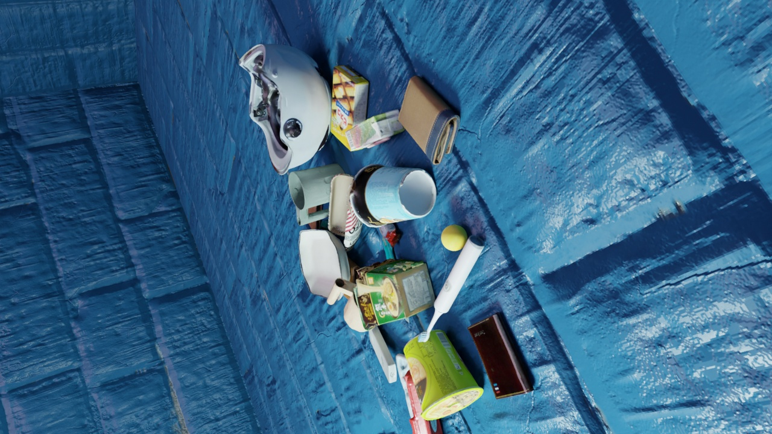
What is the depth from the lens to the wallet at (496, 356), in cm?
84.9
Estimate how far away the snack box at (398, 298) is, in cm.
99.3
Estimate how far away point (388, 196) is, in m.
0.862
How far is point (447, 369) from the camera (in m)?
0.889
